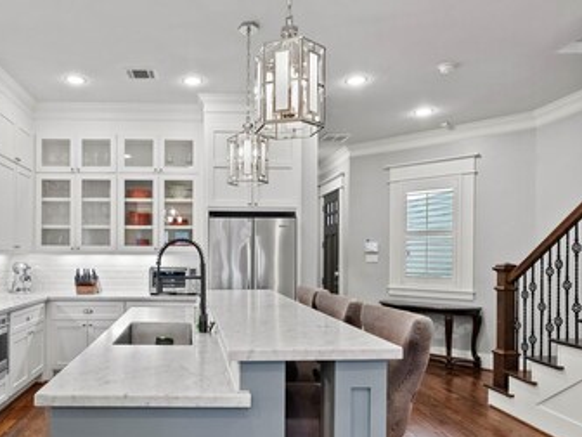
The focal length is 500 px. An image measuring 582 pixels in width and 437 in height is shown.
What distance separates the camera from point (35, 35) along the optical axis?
11.2ft

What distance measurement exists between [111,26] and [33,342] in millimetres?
2654

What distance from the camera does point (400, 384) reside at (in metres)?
1.77

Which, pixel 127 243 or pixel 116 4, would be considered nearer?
pixel 116 4

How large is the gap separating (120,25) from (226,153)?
5.78 feet

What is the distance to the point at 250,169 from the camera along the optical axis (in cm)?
309

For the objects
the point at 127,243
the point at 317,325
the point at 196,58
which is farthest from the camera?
the point at 127,243

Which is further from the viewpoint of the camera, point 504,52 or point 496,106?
point 496,106

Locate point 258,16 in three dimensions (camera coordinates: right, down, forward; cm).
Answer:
(-24, -131, 340)

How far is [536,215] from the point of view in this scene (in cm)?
611

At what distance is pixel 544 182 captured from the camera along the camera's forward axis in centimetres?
602

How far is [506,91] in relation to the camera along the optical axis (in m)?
5.30

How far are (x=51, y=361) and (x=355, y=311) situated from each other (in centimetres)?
323

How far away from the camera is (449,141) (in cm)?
660

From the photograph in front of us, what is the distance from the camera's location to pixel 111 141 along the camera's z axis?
16.3ft

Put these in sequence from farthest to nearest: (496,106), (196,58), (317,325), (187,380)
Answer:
(496,106), (196,58), (317,325), (187,380)

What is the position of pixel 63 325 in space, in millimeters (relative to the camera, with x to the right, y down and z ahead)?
(-2127, 990, 4302)

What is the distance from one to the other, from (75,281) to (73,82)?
1.95 meters

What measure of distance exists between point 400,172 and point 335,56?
2.97 m

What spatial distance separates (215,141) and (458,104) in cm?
254

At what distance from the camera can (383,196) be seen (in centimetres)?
700

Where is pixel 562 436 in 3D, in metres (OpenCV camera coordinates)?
(1.80, 1.50, 3.72)
